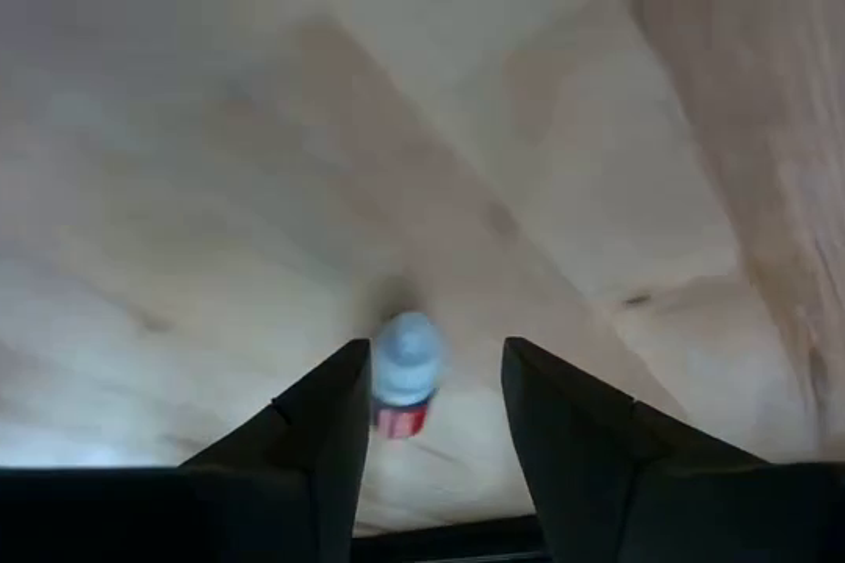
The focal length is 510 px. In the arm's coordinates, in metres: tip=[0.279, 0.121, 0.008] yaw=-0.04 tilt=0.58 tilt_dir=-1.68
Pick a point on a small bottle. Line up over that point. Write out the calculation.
Small bottle: pixel (407, 357)
Going straight down, the gripper lands at: (448, 297)
Error right in the picture: about -0.010 m
Error up in the picture: about -0.006 m
Picture right, in the arm's axes = (cos(yaw), sin(yaw)) = (cos(-0.04), sin(-0.04)) = (0.999, -0.040)
Picture up, in the arm's axes = (-sin(yaw), cos(yaw)) = (0.040, 0.999)
Move = error right * picture right + error up * picture up = -0.010 * (0.999, -0.040) + (-0.006) * (0.040, 0.999) = (-0.010, -0.006) m
Target = tip + move = (0.279, 0.121) + (-0.010, -0.006) = (0.269, 0.115) m
Length of the move = sqrt((-0.010)^2 + (-0.006)^2) = 0.012 m
Lined up already (within 0.02 m)? 0.012 < 0.02, so yes
